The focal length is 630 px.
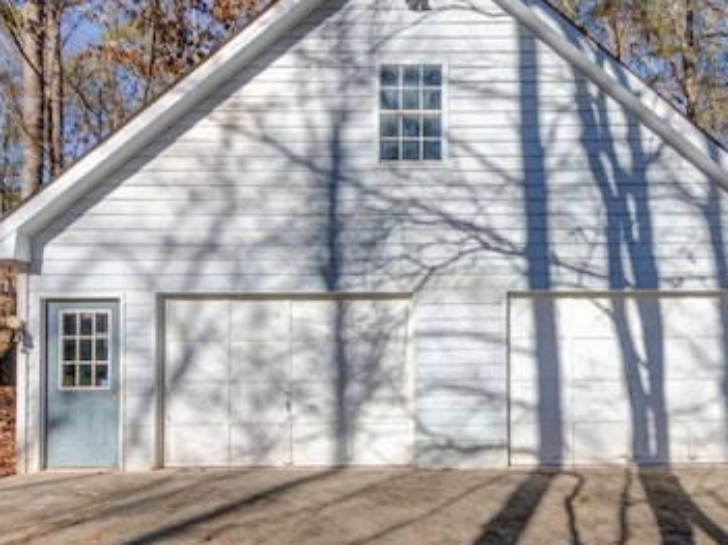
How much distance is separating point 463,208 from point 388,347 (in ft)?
6.21

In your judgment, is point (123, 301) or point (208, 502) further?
point (123, 301)

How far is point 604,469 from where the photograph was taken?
694 cm

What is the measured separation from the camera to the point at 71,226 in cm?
786

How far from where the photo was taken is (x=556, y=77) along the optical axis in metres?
7.52

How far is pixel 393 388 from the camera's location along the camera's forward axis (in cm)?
748

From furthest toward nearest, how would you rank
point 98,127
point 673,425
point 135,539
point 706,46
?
1. point 98,127
2. point 706,46
3. point 673,425
4. point 135,539

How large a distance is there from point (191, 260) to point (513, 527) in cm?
479

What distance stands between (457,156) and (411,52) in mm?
1377

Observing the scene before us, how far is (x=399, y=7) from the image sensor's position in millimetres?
7869

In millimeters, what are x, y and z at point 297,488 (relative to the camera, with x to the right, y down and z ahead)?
(-683, 2304, 6662)

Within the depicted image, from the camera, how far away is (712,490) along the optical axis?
6.02 metres

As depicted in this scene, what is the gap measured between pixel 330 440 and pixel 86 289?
3357 millimetres

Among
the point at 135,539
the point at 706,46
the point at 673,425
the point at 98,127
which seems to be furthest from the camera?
the point at 98,127

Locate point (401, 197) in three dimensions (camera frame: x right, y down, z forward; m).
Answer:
(0.48, -0.88, 7.61)

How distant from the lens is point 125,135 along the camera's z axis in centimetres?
761

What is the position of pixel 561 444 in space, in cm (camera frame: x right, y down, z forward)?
(235, 205, 711)

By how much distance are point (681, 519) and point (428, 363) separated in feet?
10.4

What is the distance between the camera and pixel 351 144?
7741 mm

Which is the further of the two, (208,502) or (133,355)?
(133,355)

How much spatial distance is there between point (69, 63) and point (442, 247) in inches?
583

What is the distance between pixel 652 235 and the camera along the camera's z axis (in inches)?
282

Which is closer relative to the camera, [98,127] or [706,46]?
[706,46]
